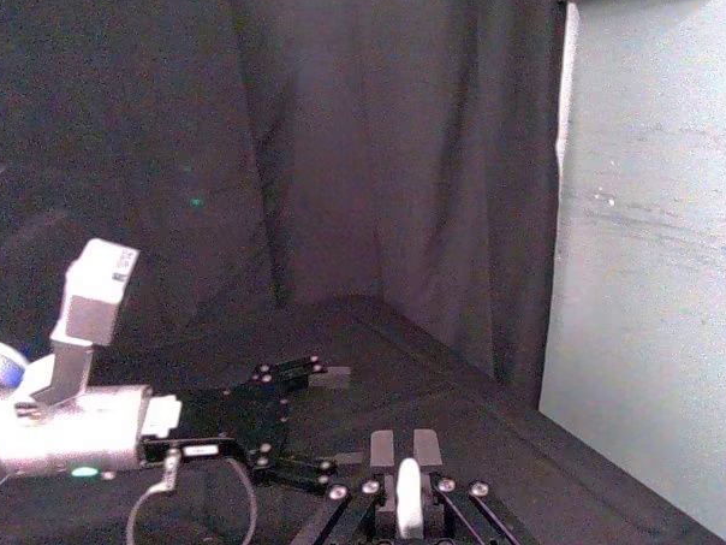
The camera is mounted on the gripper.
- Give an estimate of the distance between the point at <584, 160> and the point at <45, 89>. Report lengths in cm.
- 75.3 cm
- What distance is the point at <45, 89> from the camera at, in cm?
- 58.0 cm
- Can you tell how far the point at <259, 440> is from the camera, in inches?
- 12.9 in
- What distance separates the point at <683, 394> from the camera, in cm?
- 66.4 cm
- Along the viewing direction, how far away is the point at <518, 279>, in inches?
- 32.2 in
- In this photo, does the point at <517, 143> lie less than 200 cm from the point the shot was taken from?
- yes
